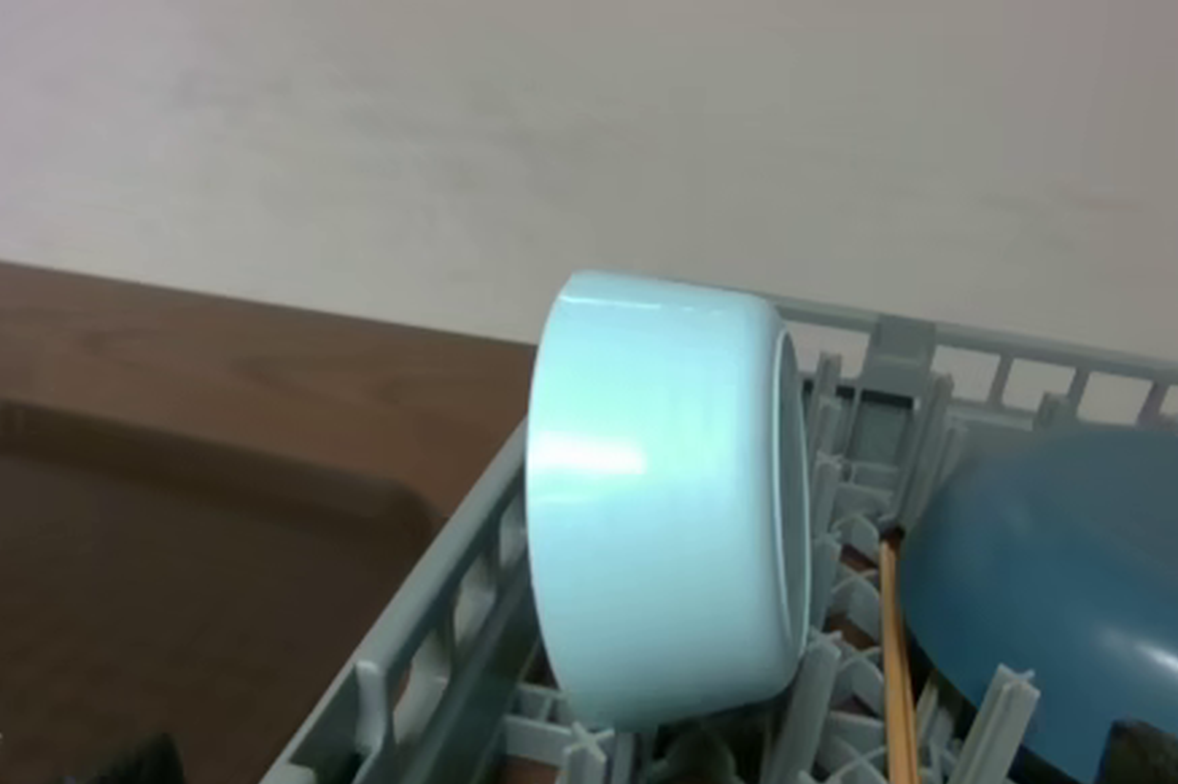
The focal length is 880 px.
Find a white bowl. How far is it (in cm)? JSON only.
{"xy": [675, 502], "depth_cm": 17.5}
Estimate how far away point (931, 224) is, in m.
0.55
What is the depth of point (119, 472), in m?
0.43
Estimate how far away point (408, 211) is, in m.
0.60
